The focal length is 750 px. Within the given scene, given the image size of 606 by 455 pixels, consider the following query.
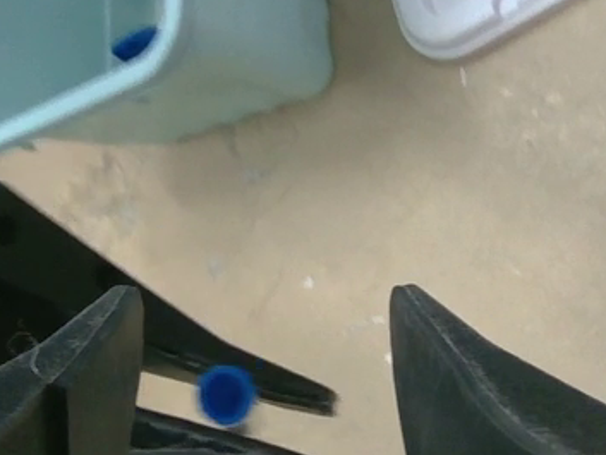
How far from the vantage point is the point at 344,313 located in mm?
438

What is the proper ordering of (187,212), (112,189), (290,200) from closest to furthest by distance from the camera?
(290,200) → (187,212) → (112,189)

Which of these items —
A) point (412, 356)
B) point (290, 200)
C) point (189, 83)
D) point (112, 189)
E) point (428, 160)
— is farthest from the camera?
point (112, 189)

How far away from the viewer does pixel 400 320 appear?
13.3cm

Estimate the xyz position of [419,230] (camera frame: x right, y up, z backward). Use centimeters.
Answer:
(6.3, -0.2, -40.9)

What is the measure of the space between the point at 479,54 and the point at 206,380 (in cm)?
27.6

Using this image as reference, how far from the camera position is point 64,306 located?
0.185 metres

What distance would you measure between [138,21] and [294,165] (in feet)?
0.570

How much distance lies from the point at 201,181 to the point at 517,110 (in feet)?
0.768

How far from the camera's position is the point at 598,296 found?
0.346m

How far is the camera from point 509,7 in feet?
1.209

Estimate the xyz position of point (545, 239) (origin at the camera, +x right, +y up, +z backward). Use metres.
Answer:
(0.116, -0.006, -0.364)

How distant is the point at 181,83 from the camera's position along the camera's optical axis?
0.371 metres

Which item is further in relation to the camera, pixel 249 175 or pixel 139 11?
pixel 139 11

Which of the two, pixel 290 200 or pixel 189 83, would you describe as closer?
pixel 189 83

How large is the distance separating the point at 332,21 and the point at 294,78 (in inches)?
2.33

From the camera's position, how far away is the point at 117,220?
1.923 ft

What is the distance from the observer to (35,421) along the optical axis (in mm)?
81

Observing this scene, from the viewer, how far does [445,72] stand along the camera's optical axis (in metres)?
0.404

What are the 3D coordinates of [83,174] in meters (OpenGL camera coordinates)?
(-0.186, 0.045, -0.623)

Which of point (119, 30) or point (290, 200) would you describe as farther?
point (119, 30)

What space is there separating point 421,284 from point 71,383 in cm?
32.7

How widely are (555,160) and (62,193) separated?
1.423 feet
